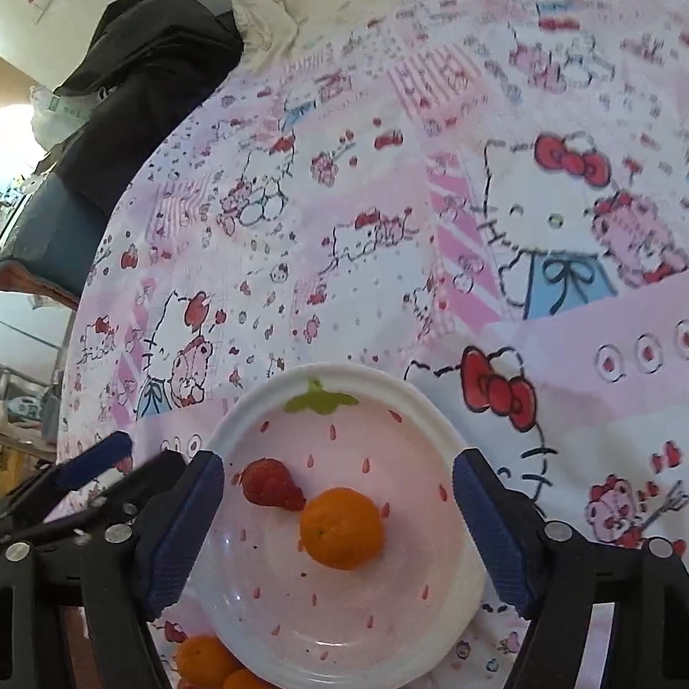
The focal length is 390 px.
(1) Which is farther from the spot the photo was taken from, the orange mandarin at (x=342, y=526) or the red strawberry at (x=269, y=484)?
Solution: The red strawberry.
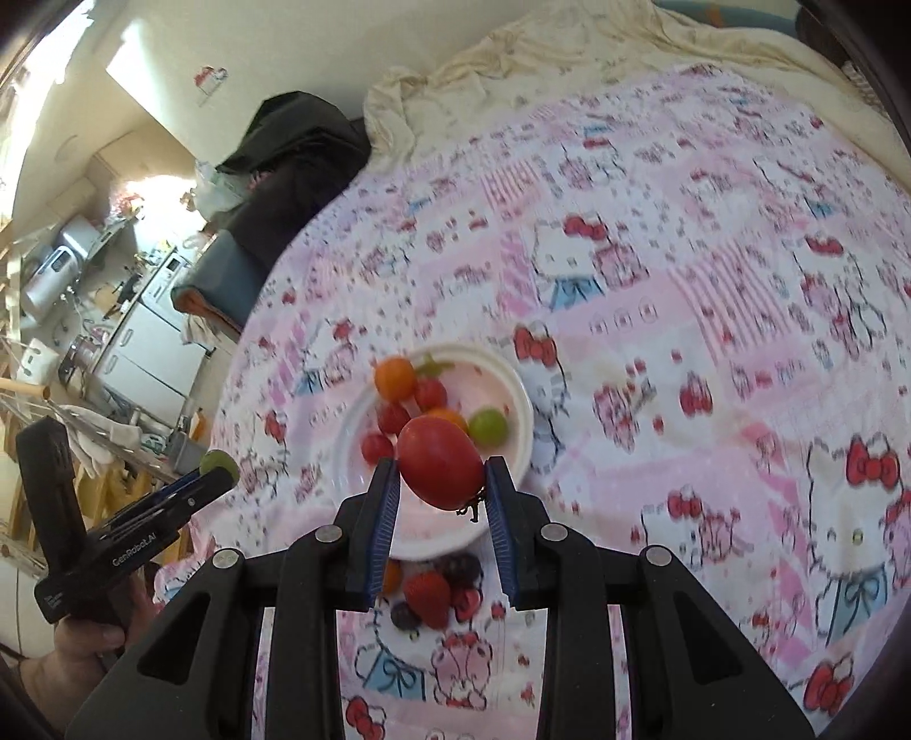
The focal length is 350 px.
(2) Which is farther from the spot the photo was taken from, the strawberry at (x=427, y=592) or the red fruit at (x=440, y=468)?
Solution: The strawberry.
